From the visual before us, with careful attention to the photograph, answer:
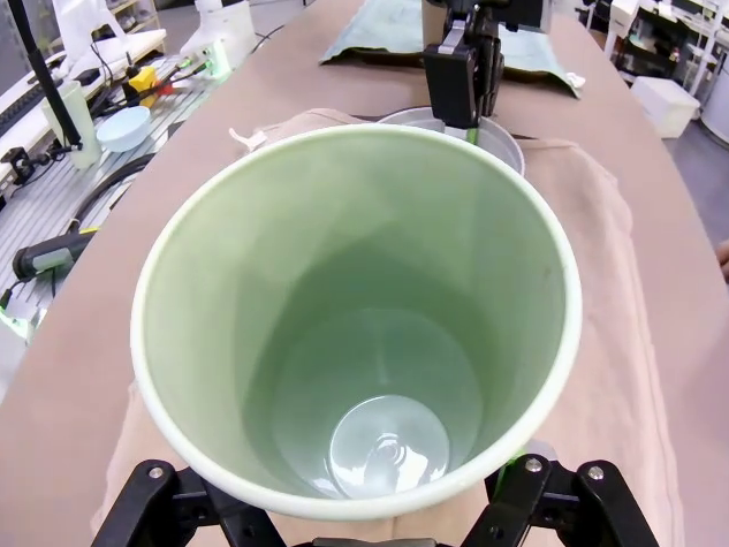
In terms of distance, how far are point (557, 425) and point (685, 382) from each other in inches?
4.78

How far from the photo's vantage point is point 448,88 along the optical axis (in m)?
0.23

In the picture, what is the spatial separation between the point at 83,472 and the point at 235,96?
17.93 inches

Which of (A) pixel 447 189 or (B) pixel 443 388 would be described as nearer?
(A) pixel 447 189

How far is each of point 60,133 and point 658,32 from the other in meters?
3.20

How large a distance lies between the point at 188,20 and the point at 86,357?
4505 millimetres

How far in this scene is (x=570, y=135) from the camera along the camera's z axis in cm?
41.9

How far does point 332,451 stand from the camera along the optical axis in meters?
0.17

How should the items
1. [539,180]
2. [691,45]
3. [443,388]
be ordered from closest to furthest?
[443,388] < [539,180] < [691,45]

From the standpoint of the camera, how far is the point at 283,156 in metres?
0.11

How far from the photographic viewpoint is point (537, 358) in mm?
85

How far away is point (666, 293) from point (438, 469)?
0.845 feet

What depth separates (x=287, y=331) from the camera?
140mm

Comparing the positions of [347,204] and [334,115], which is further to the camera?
[334,115]

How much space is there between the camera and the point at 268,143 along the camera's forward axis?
408mm

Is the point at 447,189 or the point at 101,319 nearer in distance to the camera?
the point at 447,189

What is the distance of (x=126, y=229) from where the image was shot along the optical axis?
13.50 inches

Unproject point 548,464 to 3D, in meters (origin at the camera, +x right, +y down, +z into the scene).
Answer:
(0.047, 0.048, 0.092)

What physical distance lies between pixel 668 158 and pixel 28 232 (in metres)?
0.98

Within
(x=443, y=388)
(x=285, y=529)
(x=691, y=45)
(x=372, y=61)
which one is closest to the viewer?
(x=443, y=388)

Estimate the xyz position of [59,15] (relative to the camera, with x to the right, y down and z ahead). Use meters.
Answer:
(-0.639, -0.544, 0.580)

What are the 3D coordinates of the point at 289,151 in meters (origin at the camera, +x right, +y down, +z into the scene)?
(-0.021, -0.034, 0.112)

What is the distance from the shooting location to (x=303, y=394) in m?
0.16
